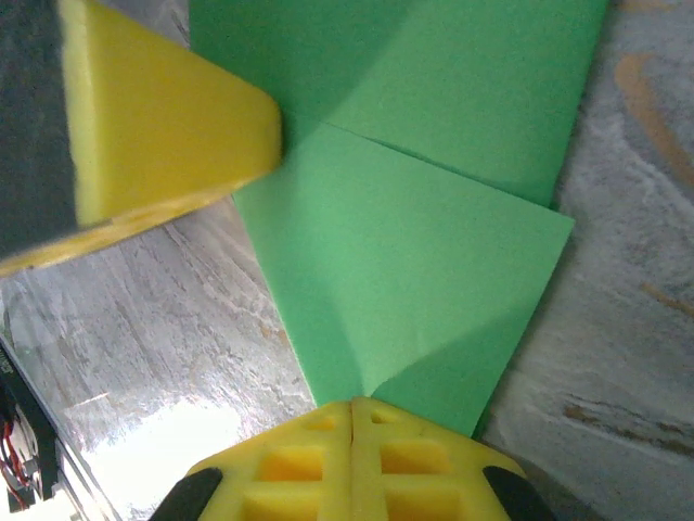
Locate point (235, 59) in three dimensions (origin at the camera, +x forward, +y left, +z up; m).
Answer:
(0.099, 0.026, 0.047)

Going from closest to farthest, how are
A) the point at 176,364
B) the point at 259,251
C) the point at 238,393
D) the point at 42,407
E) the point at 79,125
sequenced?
the point at 79,125 → the point at 259,251 → the point at 238,393 → the point at 176,364 → the point at 42,407

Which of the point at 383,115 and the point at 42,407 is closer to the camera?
the point at 383,115

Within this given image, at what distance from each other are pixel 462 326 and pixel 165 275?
0.353ft

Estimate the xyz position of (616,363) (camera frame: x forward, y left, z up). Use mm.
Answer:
(60, -38, -15)

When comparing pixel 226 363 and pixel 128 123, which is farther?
pixel 226 363

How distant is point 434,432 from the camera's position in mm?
74

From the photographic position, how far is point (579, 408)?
0.07m

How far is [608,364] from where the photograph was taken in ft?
0.20

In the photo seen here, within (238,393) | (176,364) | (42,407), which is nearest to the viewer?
(238,393)

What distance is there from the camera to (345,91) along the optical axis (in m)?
0.08

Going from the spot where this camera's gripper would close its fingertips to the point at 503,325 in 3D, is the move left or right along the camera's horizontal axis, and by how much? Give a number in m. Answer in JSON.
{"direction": "right", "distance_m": 0.024}

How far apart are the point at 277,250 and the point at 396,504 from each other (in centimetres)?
6.1

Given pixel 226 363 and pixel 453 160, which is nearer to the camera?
pixel 453 160

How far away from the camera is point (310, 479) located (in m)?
0.07

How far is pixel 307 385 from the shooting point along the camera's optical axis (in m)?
0.10

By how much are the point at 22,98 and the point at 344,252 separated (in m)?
0.06

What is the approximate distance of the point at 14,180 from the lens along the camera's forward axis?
0.213ft

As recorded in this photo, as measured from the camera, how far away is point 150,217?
0.08 m

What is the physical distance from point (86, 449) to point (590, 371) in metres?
0.28

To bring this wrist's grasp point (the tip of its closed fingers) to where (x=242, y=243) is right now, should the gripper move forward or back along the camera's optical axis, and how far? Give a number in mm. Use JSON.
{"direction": "forward", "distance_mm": 19}

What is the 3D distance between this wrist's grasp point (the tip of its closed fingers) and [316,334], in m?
0.02

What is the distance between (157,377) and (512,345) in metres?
0.14

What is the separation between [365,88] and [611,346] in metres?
0.06

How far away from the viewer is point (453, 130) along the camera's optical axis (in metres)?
0.07

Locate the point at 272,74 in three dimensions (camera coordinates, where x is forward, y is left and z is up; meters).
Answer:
(0.092, 0.017, 0.041)

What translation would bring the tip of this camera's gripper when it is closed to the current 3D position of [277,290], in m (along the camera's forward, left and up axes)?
(0.010, 0.019, 0.028)
